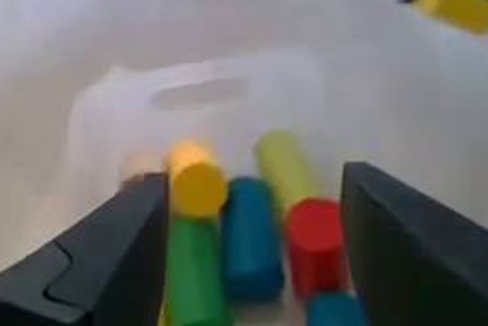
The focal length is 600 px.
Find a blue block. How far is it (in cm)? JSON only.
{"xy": [254, 276], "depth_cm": 29.2}
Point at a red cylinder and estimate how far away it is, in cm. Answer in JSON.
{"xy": [315, 217], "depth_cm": 27.2}
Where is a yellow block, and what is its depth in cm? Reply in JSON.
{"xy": [459, 8], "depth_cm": 24.8}
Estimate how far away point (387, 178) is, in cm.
10.0
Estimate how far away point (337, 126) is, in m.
0.399
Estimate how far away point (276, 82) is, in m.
0.341
